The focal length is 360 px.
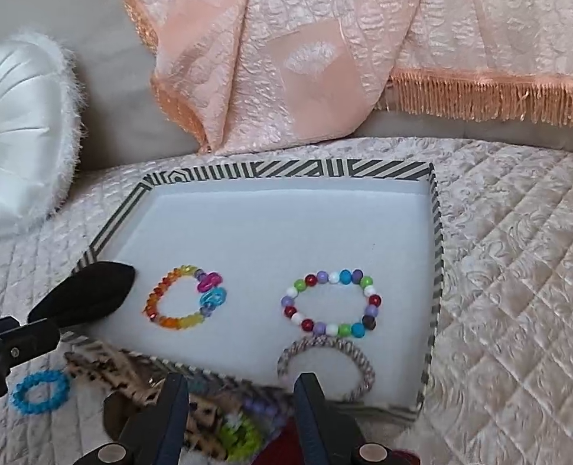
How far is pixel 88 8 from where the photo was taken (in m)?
0.446

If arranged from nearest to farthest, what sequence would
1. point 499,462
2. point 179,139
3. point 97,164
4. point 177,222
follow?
point 499,462 < point 177,222 < point 179,139 < point 97,164

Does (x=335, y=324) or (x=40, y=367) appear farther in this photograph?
(x=40, y=367)

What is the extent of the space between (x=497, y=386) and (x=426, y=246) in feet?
0.421

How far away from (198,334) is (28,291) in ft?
0.946

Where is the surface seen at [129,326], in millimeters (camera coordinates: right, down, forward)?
(-138, 82, 293)

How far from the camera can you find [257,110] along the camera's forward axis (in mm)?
460

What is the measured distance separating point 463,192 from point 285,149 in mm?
233

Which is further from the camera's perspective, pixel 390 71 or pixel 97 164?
pixel 97 164

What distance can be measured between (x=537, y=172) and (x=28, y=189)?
689 mm

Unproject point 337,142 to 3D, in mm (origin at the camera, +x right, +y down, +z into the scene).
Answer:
(66, -115, 454)

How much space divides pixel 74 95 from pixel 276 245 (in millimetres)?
420

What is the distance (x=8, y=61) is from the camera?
1.389 ft

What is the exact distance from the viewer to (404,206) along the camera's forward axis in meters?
0.329

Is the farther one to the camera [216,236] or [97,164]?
[97,164]

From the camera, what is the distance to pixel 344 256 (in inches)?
11.76

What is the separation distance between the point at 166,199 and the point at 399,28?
1.117ft

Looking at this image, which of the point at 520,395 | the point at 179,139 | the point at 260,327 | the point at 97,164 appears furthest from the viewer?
the point at 97,164

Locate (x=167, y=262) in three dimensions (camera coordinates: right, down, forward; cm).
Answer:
(-11.7, 2.9, 34.4)

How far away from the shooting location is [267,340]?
25.4 centimetres

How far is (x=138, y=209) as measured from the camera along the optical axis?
41.1cm

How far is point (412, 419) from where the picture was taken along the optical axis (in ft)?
0.567

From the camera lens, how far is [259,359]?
24.4cm
